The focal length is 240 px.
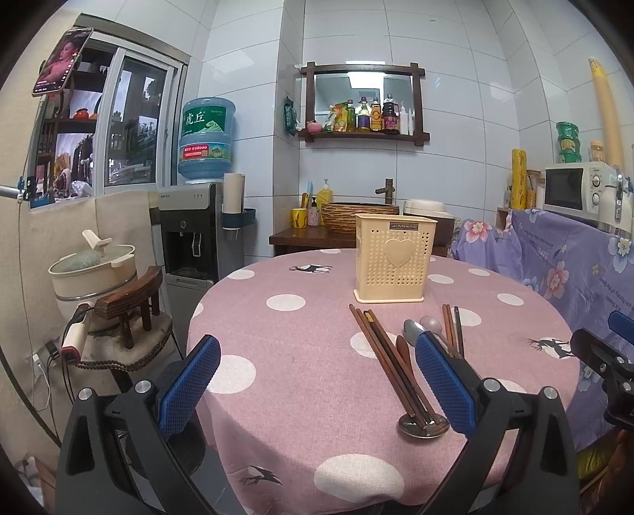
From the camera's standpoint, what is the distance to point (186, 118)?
2.687ft

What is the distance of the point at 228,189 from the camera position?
897mm

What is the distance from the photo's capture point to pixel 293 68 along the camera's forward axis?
1.079m

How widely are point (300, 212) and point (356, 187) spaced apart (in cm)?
37.1

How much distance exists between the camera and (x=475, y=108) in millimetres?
1046

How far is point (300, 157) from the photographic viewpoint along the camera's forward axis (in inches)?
55.11

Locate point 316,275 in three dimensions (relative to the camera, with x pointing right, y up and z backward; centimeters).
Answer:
(-0.3, -2.4, -57.6)

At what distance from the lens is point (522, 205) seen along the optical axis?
96.6cm

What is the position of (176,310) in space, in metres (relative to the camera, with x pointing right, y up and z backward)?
(-0.705, -0.223, -1.056)

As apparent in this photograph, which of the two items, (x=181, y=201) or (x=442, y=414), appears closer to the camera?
(x=442, y=414)

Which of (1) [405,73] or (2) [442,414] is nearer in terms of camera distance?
(2) [442,414]

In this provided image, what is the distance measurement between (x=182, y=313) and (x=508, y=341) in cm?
124.3

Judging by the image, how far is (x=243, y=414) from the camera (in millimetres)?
190

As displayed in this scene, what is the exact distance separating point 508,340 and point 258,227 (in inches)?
43.31

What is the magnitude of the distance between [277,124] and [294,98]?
33.9cm

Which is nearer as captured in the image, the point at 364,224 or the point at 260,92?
the point at 364,224

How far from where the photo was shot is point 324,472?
135mm
